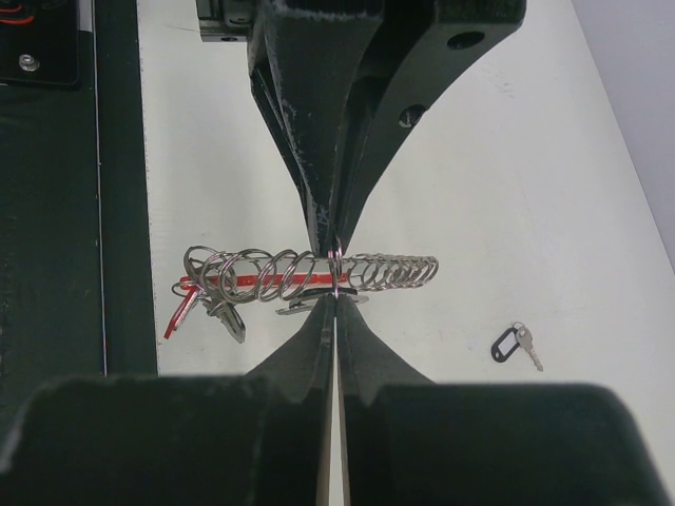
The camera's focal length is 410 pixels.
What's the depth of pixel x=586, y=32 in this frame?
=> 69.9 cm
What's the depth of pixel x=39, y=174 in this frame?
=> 32.6 cm
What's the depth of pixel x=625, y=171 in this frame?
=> 62.0 cm
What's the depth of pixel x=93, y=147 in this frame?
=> 34.9 cm
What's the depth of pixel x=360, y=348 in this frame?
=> 9.6 cm
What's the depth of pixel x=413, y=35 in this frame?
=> 9.0 cm
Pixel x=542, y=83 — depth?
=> 60.6 cm
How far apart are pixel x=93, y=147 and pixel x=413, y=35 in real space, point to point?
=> 34.8 cm
